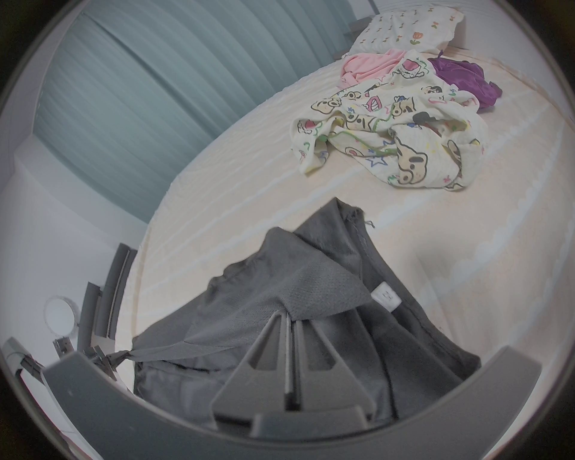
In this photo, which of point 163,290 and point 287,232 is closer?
point 287,232

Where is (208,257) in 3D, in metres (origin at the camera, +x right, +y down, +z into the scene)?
(-0.139, 0.049, 0.255)

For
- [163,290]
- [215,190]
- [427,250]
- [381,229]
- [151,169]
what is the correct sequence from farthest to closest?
1. [151,169]
2. [215,190]
3. [163,290]
4. [381,229]
5. [427,250]

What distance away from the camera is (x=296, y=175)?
0.236m

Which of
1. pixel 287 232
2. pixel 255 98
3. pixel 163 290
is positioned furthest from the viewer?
pixel 255 98

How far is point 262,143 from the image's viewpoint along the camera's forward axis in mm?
391

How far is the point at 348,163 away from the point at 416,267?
15.1 centimetres

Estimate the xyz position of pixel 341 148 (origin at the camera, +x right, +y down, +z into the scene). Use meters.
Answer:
(0.074, -0.112, 0.191)

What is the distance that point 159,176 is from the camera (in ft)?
4.504

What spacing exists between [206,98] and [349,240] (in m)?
1.528

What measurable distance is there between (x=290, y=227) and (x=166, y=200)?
43.37 inches

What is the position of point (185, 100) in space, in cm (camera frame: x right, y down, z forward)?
(-84.0, -106.9, 90.3)

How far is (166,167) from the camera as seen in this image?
1.318m

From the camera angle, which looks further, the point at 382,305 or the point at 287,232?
the point at 287,232

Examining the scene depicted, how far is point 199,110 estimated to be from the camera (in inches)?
39.49

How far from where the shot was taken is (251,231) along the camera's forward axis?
22.6 cm

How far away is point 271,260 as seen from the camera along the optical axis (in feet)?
0.537

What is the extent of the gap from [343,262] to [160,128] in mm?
1774

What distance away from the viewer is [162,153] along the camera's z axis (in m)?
1.193

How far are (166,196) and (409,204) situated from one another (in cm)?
134.5

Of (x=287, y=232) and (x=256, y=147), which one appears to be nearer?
(x=287, y=232)

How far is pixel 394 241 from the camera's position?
12.0cm

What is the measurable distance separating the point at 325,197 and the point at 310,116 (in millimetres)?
122
